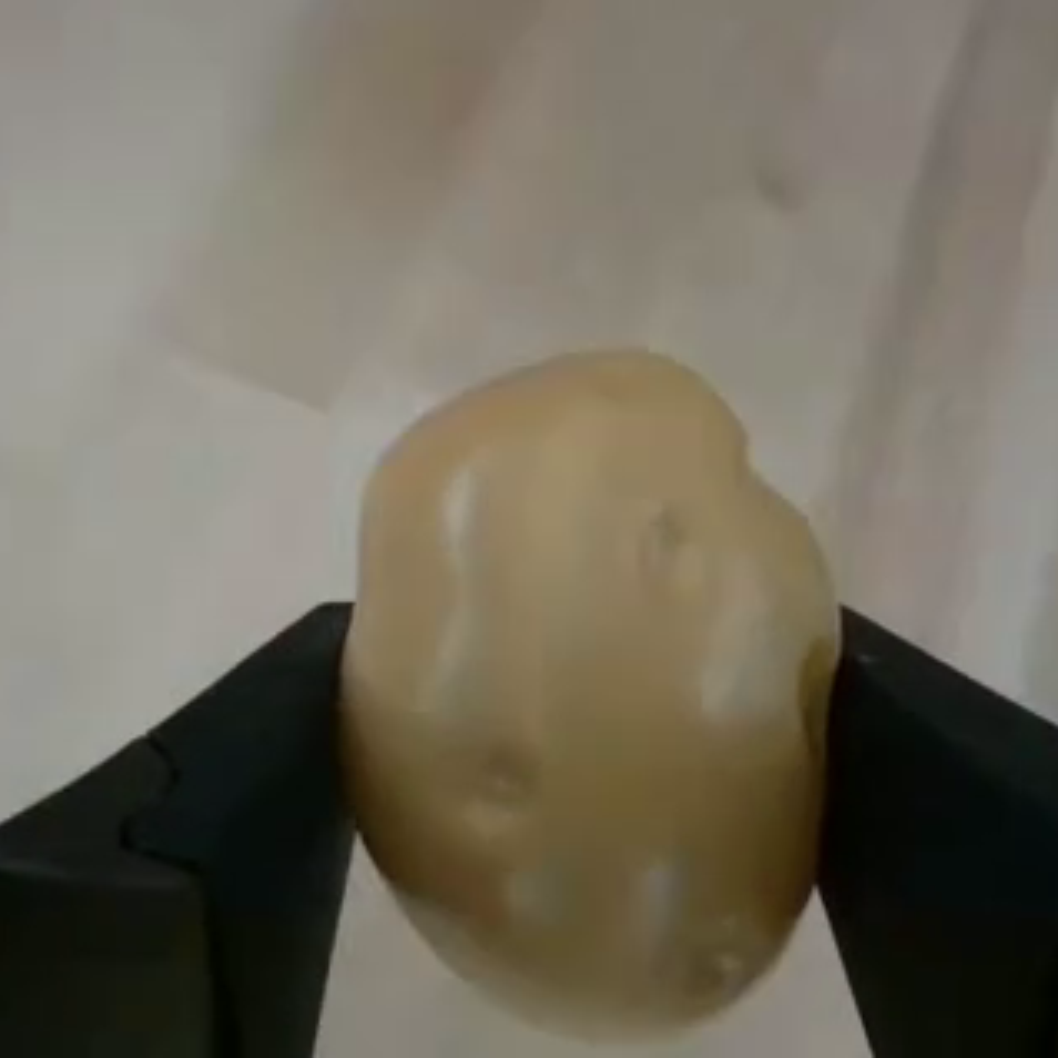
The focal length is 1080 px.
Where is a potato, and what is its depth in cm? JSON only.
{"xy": [593, 640], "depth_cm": 7.3}
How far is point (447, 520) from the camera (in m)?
0.08
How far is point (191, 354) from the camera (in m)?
0.21
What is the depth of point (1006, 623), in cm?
20.9
